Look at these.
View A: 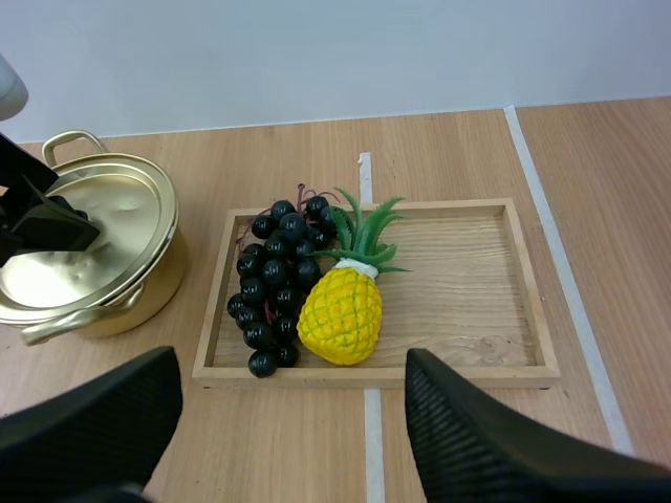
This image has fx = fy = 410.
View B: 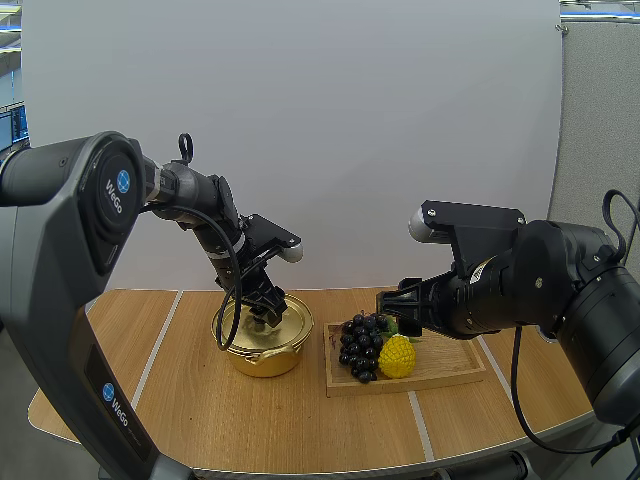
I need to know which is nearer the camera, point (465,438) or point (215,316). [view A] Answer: Going with point (465,438).
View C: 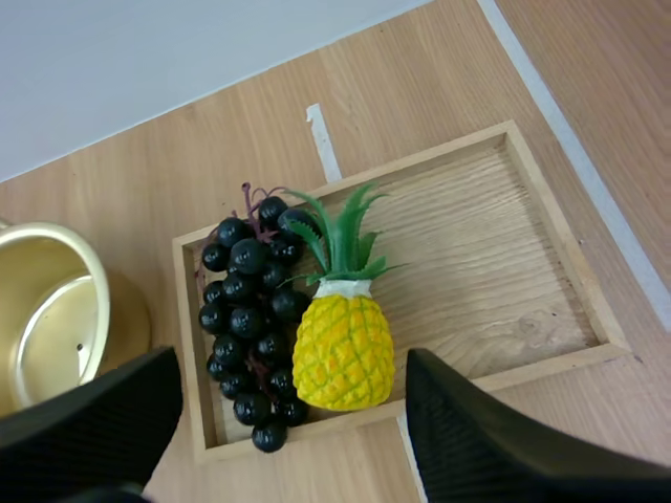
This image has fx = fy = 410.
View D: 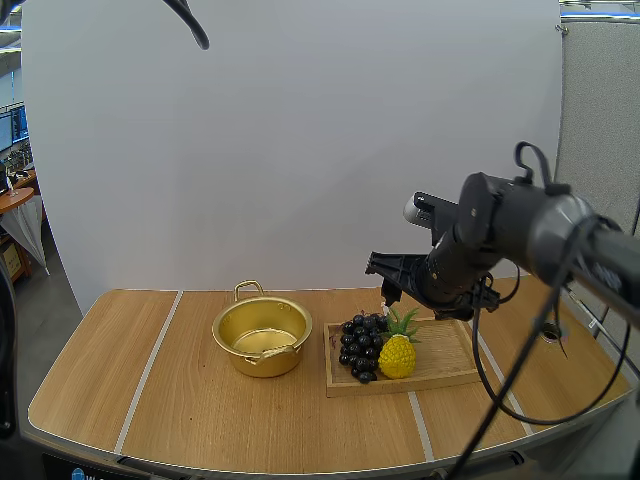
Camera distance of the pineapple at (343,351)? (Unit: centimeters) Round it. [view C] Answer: It's about 21 cm away.
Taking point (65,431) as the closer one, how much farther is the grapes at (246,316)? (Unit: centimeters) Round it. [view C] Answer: Looks like 17 cm.
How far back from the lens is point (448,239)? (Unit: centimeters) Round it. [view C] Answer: Roughly 27 cm.
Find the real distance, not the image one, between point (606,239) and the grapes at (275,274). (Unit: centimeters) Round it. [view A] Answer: About 29 cm apart.
